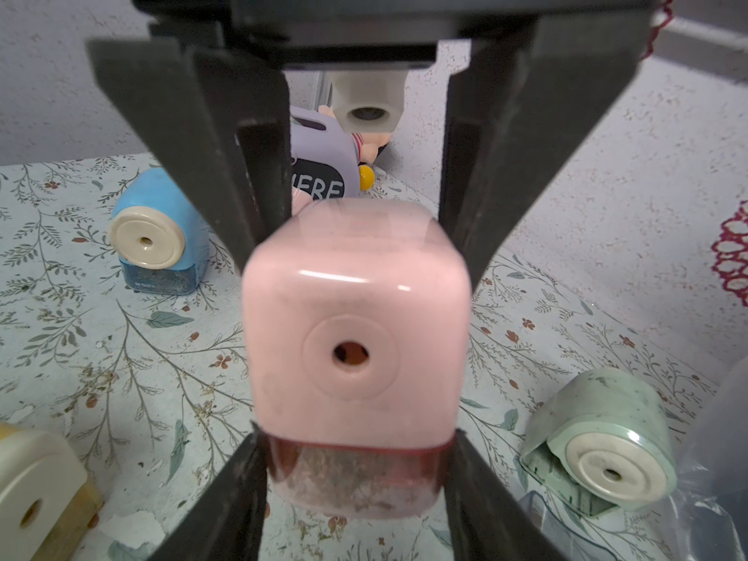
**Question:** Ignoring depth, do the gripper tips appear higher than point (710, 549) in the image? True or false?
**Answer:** true

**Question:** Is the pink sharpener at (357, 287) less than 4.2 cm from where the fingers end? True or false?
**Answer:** false

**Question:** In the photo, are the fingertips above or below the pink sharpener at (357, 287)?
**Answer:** below

